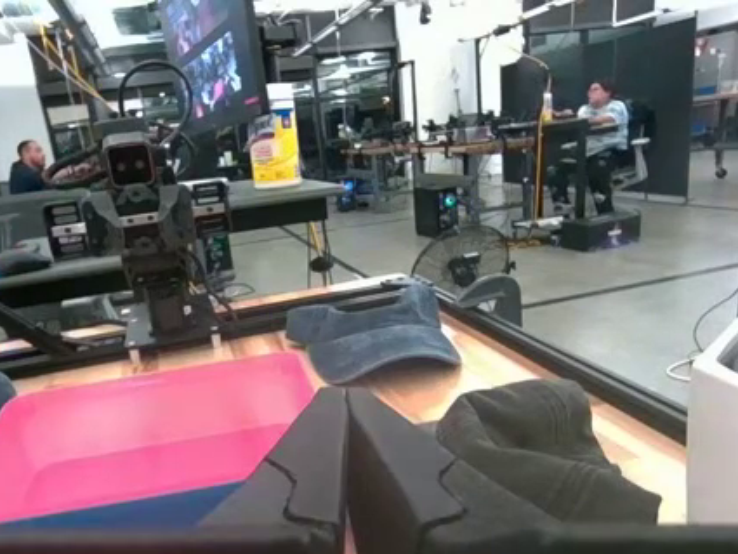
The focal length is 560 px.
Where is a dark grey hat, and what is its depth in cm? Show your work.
Location: (363, 339)
Opposite edges: (308, 346), (440, 323)
Apparent size = sqrt((440 - 308)^2 + (346 - 323)^2) = 134 px
True size: about 15.7 cm
Distance from the camera = focal length * true size / apparent size = 560 * 15.7 / 134 = 65.6 cm
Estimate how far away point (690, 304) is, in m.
2.69
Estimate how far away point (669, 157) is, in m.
4.11
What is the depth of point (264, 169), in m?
1.20
